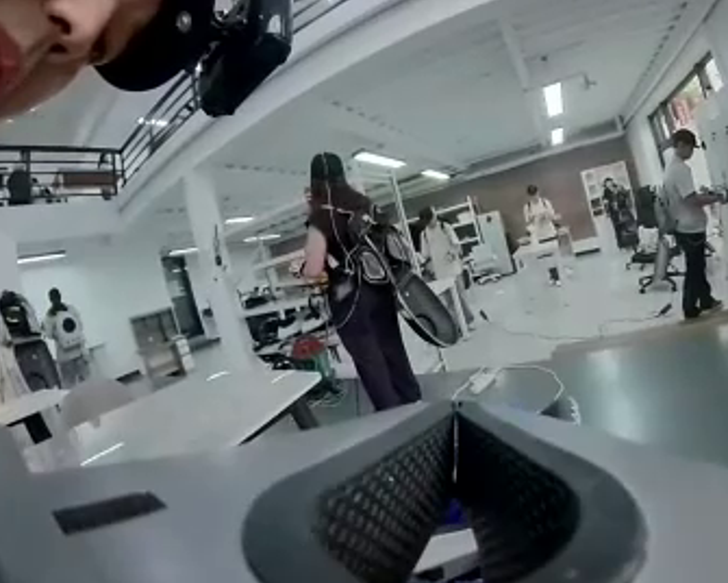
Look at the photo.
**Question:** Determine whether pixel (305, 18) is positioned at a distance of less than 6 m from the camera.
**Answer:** yes

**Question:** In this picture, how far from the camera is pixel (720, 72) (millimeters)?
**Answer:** 1452 mm

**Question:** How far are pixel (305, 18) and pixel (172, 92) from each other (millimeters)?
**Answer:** 2379 mm

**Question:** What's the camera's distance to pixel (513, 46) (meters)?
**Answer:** 2.175 m

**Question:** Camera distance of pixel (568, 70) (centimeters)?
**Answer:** 288.9 cm

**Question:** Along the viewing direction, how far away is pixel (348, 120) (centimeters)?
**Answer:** 350.6 cm

